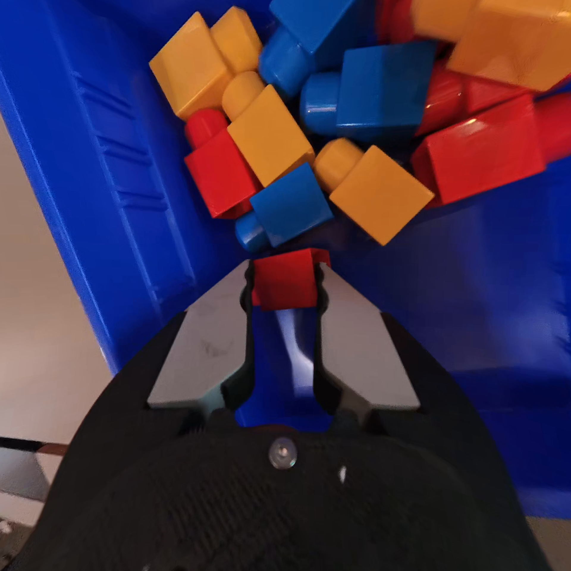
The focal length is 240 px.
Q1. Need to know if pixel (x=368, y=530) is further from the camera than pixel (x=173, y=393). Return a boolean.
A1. false

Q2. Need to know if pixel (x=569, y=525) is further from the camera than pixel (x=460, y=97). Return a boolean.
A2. true

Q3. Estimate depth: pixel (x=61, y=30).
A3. Pixel (x=61, y=30) sits about 9.7 cm away.

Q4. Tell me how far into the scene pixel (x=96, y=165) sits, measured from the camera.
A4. It's about 10.1 cm away.

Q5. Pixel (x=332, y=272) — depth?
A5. 11.8 cm or so.

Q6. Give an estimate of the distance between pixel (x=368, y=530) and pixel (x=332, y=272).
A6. Around 9.2 cm.

